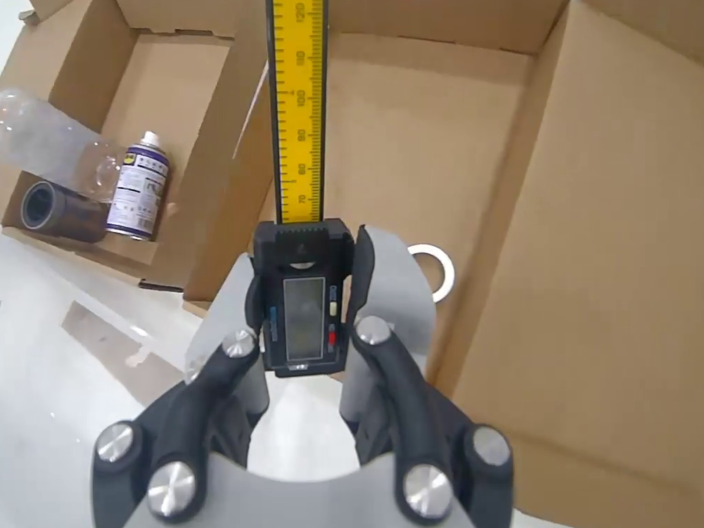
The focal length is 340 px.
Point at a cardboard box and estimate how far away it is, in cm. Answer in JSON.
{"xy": [574, 149], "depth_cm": 21.4}
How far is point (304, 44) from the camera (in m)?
0.094
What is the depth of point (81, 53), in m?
0.380
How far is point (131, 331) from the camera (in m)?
0.359
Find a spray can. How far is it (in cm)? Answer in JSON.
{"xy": [146, 164], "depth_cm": 34.1}
